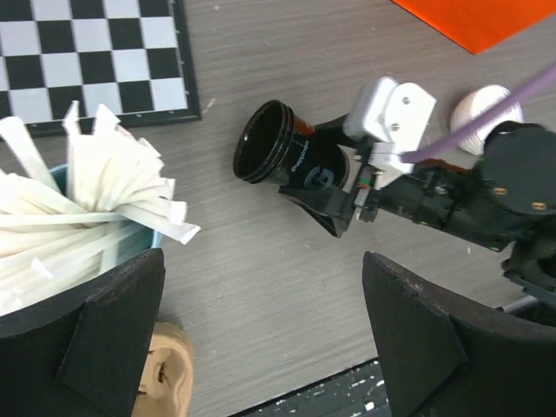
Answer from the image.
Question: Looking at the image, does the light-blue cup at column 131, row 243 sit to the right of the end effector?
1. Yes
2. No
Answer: 2

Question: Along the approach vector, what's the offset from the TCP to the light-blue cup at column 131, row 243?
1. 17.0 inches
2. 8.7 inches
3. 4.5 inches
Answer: 3

